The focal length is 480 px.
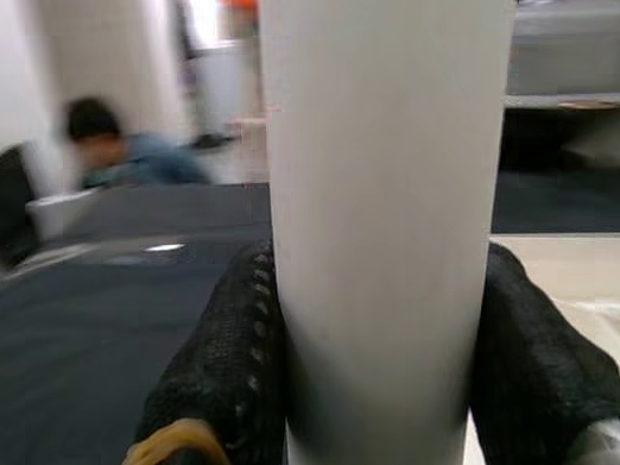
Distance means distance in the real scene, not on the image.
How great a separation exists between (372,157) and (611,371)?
0.04m

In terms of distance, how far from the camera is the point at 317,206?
0.206 feet

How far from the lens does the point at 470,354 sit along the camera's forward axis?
0.07 m

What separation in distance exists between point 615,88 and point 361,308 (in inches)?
38.53

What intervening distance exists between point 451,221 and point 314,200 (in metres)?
0.02

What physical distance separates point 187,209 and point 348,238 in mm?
834

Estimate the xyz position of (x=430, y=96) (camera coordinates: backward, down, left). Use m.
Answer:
(-0.057, -0.016, -0.014)

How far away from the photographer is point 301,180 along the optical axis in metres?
0.06

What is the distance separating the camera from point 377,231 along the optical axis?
60 millimetres

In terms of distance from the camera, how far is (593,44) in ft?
2.71

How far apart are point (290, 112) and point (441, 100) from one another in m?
0.02

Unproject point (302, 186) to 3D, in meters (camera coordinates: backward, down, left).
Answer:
(-0.064, -0.006, 0.001)

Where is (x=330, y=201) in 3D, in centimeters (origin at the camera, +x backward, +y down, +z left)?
(-6.2, -0.4, -0.3)

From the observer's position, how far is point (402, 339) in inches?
2.55

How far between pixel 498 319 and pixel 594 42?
95.7cm

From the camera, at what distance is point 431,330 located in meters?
0.07

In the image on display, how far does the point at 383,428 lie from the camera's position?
71mm

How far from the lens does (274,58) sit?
0.203ft
